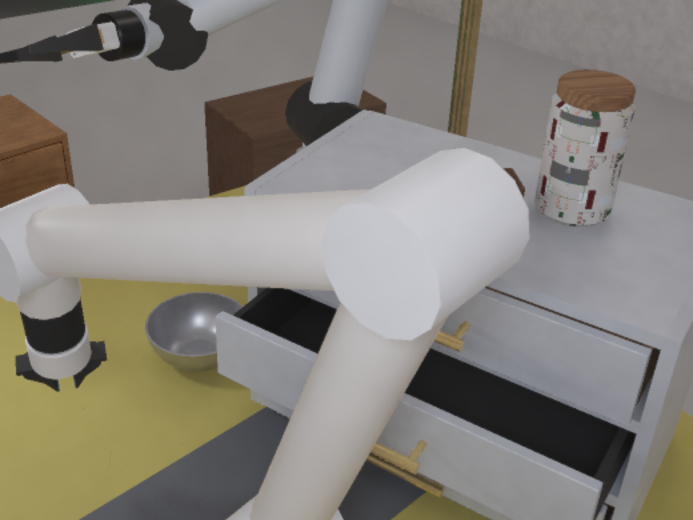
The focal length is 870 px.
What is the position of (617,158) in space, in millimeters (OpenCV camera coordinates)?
(250, -94, 812)

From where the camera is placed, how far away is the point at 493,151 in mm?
980

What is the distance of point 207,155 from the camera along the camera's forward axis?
2.820 meters

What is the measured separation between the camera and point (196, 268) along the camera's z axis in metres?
0.573

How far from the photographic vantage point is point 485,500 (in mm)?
797

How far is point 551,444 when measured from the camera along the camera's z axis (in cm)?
86.5

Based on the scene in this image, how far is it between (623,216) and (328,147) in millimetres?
322

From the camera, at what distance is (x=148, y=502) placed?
92.1cm

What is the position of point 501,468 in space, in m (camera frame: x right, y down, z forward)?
(0.134, 0.180, 0.768)

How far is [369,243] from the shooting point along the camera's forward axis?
0.445 m

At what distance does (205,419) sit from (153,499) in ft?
0.417

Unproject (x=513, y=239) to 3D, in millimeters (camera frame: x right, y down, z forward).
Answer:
(90, -11, 471)

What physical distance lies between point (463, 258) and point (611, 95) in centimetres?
41.0

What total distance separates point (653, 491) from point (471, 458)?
0.298m

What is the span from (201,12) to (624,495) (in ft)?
2.767

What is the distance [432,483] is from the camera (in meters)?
0.884

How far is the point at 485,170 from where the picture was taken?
47.1 cm
